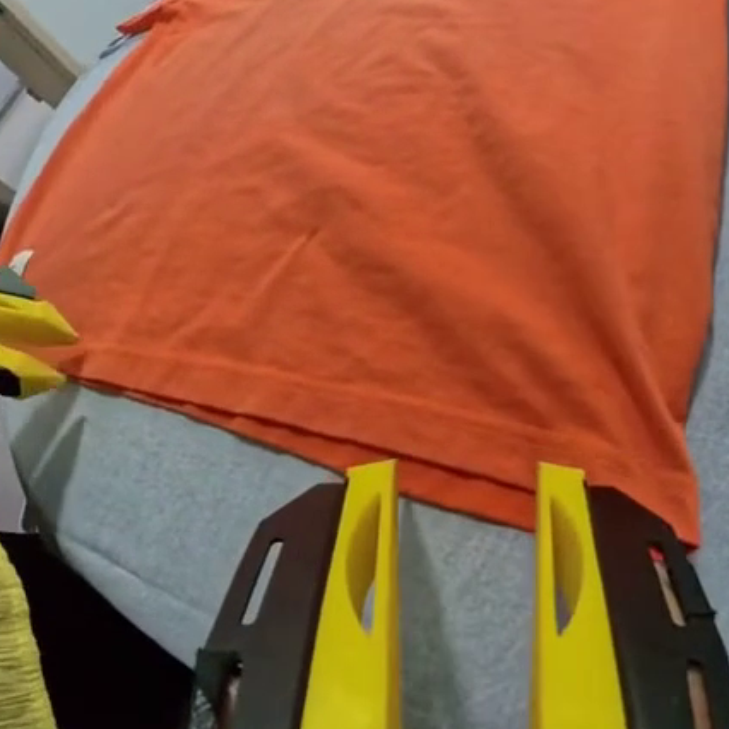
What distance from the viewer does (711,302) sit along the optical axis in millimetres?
226

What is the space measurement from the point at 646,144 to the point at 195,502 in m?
0.379

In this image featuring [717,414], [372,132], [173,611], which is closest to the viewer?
[717,414]

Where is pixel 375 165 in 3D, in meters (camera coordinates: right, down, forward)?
(0.003, -0.149, 0.353)

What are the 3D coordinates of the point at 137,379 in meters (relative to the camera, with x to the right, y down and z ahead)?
(-0.171, 0.004, 0.351)

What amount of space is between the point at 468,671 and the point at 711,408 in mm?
190

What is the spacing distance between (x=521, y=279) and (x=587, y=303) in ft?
0.137

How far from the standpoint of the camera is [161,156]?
18.89 inches

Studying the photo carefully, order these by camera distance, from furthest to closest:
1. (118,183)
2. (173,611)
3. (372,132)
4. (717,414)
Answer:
1. (118,183)
2. (372,132)
3. (173,611)
4. (717,414)

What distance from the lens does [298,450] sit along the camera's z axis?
0.917 ft

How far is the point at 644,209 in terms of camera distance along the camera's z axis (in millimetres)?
259

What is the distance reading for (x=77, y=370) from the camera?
38.4cm

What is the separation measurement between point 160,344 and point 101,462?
0.100m

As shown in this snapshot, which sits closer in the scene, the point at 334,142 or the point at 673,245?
the point at 673,245

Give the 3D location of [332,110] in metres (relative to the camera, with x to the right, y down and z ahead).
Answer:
(-0.035, -0.222, 0.405)

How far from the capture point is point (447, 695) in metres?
0.197

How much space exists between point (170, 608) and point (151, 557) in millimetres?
38

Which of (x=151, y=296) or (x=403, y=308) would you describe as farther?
(x=151, y=296)

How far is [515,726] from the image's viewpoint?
0.179 metres

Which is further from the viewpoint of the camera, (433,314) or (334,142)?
(334,142)

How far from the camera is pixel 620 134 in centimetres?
29.0

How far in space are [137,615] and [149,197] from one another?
1.211 ft

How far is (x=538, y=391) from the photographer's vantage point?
0.242 m
